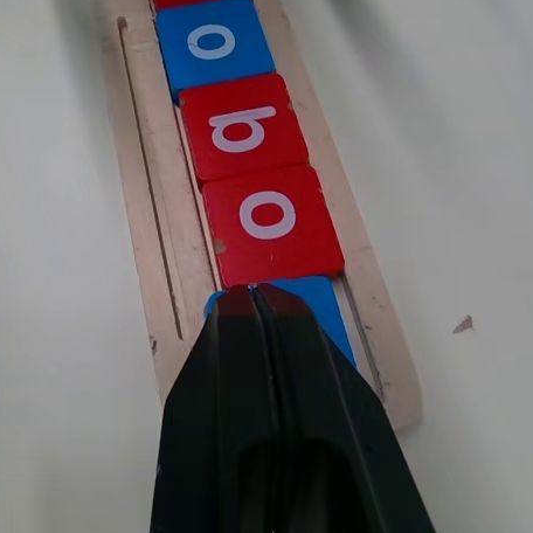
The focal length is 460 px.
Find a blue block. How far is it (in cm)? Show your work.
Position in the image: (213, 41)
Endpoints: (164, 57), (261, 27)
Span in pixels = sqrt((261 - 164)**2 + (57 - 27)**2) = 102 px
Physical span ~ 2.8 cm
Depth = focal length * physical span / span in pixels = 460 * 2.8 / 102 = 12.6 cm
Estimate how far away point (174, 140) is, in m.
0.118
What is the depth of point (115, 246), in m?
0.117
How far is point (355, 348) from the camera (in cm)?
10.5
